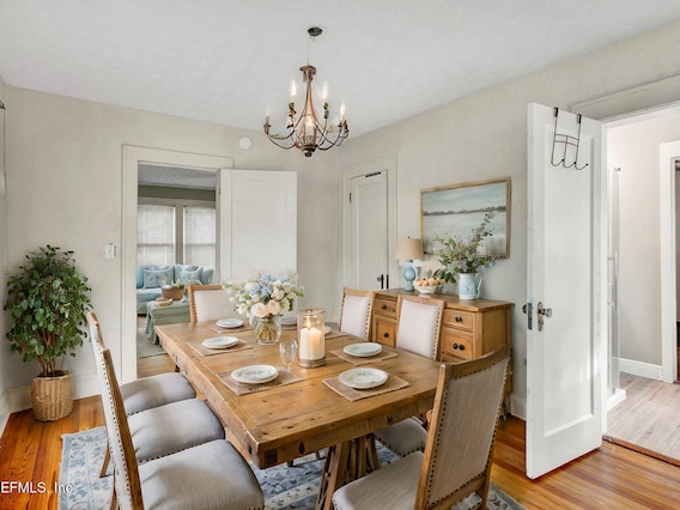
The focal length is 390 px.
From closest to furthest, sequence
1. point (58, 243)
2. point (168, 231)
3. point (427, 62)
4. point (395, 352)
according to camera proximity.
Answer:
point (395, 352), point (427, 62), point (58, 243), point (168, 231)

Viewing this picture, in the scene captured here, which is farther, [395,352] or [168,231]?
[168,231]

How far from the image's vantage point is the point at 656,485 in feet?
7.08

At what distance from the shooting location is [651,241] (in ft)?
12.9

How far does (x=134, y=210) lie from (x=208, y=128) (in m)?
1.13

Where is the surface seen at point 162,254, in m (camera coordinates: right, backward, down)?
(-3.69, -7.90, -0.01)

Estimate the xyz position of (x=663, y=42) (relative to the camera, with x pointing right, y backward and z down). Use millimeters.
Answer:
(1867, -2308, -1227)

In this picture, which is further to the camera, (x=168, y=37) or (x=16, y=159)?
(x=16, y=159)

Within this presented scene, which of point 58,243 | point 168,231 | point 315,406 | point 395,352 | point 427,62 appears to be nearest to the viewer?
point 315,406

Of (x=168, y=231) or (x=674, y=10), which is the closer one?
(x=674, y=10)

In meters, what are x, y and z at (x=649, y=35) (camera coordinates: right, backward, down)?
(1.82, -2.36, -1.30)

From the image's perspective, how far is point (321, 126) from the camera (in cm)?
373

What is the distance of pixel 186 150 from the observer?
12.6 ft

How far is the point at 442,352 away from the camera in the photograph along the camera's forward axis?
3.07 metres

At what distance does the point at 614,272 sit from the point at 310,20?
3.05 m

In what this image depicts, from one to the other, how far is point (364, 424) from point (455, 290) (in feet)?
7.51

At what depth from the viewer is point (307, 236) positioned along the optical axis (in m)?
4.70

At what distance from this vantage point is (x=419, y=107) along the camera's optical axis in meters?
3.59

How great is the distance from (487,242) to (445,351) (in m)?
0.94

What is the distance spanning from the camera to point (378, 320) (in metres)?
3.66

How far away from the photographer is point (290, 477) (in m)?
2.20

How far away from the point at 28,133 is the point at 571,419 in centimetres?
449

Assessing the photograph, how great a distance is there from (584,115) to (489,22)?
0.98m
